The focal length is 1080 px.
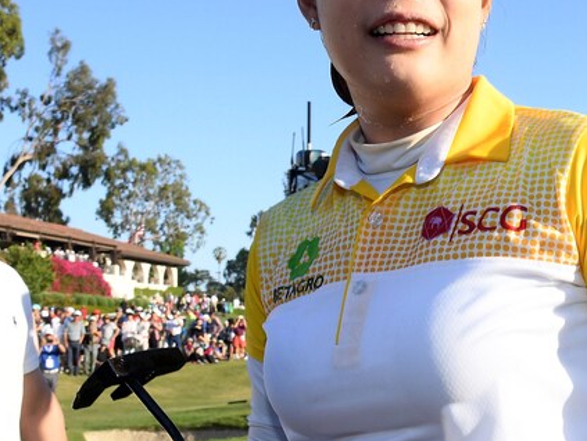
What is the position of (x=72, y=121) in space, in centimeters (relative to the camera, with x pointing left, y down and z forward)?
(1075, -484, 5517)

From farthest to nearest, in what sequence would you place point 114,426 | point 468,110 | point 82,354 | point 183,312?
point 183,312, point 82,354, point 114,426, point 468,110

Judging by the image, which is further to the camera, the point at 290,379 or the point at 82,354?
the point at 82,354

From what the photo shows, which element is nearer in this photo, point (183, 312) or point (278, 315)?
point (278, 315)

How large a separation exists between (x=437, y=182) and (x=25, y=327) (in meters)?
2.41

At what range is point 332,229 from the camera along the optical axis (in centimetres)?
182

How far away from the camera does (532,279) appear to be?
1477mm

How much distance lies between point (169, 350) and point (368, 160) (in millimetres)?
595

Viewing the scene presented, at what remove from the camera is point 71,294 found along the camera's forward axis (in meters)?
51.4

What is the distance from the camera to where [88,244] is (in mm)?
65103

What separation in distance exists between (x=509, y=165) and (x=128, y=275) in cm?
7217

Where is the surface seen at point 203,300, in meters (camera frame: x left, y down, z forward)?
(4.34, 3.90, 53.34)

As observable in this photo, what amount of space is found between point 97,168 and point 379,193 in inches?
2233

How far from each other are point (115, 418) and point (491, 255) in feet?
54.7

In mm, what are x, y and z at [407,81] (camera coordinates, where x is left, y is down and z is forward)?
(-178, -218, 1688)

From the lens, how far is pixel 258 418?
2031 mm

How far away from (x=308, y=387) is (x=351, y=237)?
260 millimetres

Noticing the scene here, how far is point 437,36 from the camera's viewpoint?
5.53 ft

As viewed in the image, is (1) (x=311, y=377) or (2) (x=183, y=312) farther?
(2) (x=183, y=312)

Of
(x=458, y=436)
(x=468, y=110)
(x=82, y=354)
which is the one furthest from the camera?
(x=82, y=354)

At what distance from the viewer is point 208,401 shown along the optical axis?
2300 cm

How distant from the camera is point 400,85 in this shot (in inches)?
66.7

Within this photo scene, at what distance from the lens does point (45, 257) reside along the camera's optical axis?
45470mm
